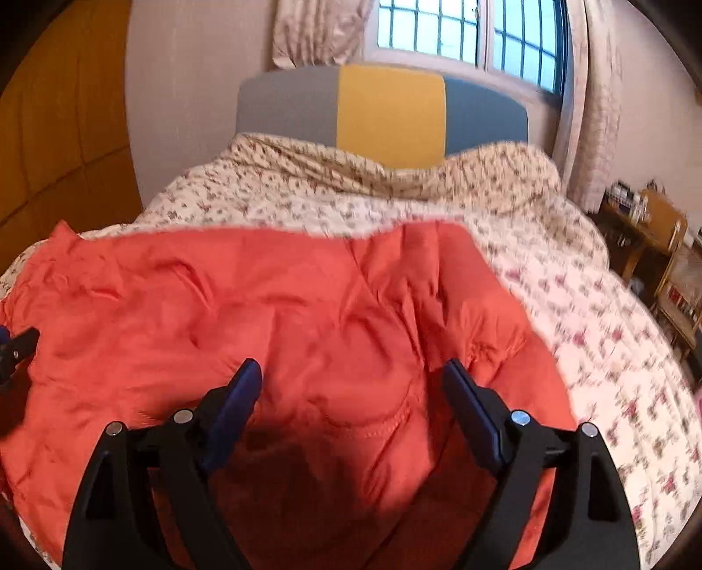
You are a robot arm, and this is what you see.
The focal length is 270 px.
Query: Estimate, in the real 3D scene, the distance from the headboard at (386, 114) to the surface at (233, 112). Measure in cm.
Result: 79.1 cm
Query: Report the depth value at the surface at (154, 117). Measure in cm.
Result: 97.6 cm
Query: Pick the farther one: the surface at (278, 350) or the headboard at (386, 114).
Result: the headboard at (386, 114)
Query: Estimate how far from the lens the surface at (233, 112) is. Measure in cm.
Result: 101.4 cm
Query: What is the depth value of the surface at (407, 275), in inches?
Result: 6.4 in
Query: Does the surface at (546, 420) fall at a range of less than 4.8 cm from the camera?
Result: no
